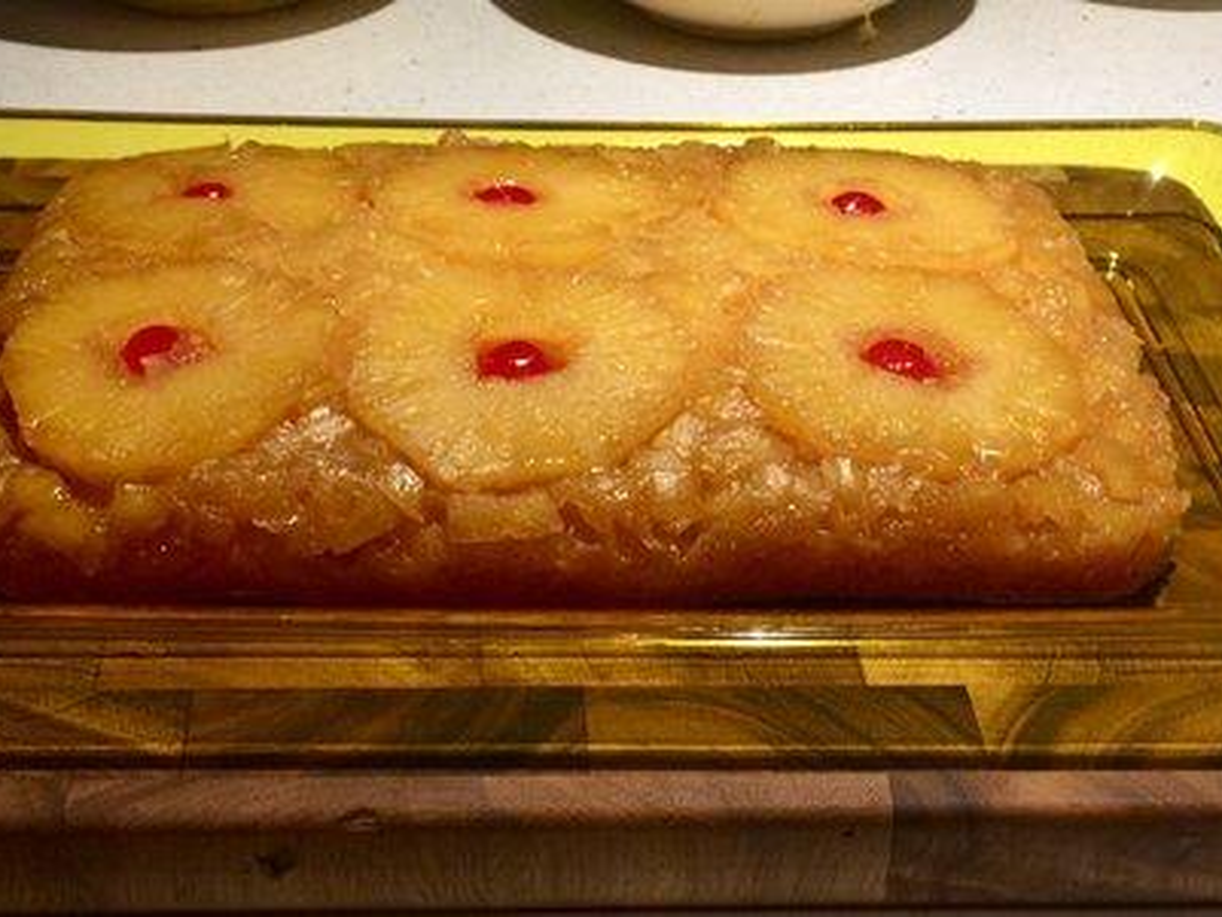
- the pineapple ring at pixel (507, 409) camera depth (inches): 23.6
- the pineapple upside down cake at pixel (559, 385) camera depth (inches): 24.0
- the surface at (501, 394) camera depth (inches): 23.8
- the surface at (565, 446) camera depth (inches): 23.4
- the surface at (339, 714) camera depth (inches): 21.7
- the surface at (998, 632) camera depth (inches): 22.5
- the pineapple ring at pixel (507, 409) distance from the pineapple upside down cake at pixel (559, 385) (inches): 0.6
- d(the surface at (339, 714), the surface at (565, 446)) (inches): 3.5
